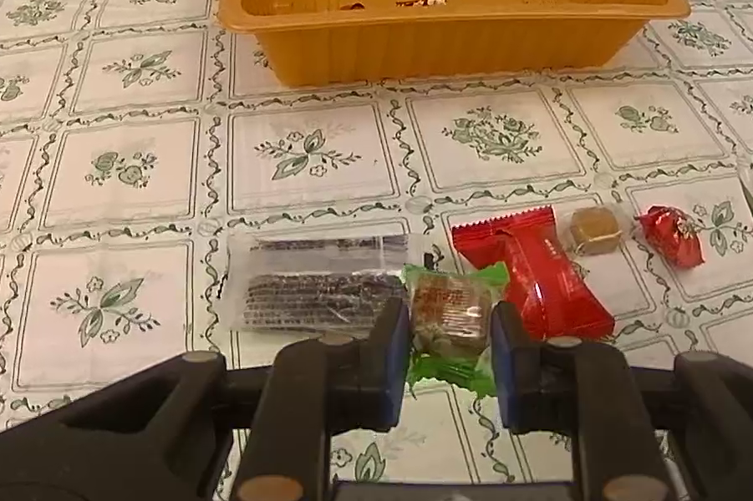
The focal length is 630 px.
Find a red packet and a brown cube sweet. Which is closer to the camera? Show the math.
Red packet: pixel (546, 288), depth ≈ 23.7 cm
Brown cube sweet: pixel (592, 227), depth ≈ 28.9 cm
Compare the depths: 23.7 < 28.9
Closer to the camera: red packet
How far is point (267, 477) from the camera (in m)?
0.062
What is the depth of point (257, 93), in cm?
34.5
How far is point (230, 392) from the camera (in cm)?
8.8
